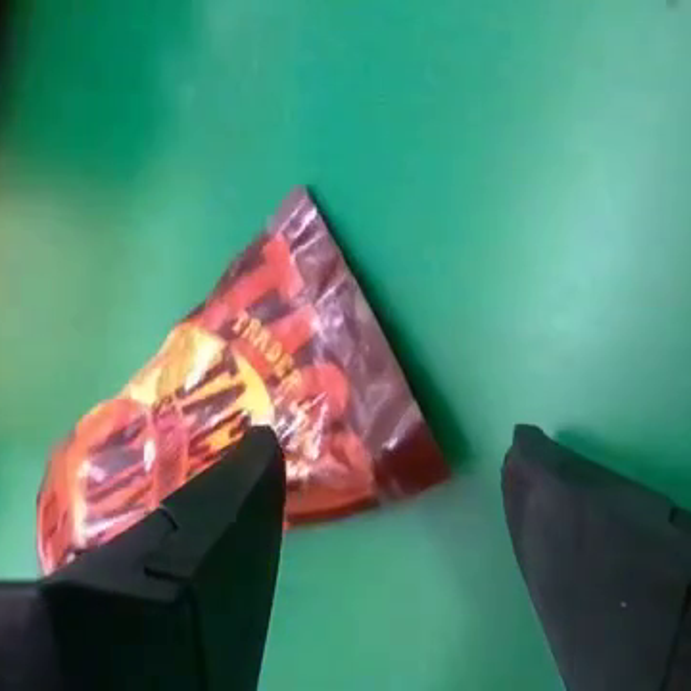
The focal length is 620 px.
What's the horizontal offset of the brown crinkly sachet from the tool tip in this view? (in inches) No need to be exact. left 1
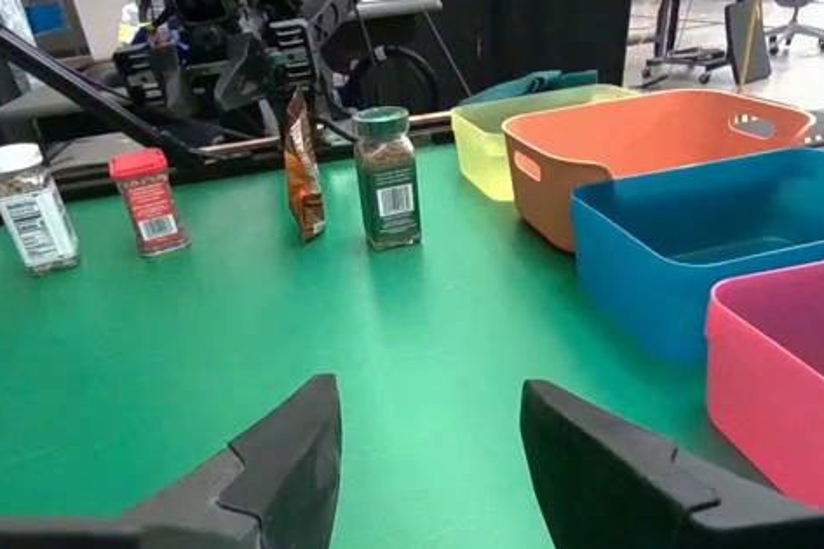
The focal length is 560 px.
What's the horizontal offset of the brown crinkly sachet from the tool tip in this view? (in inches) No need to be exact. left 3
